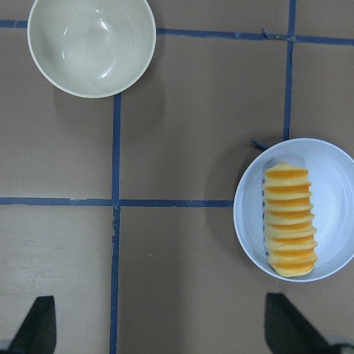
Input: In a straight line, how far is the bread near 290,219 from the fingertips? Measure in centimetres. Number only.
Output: 35.1
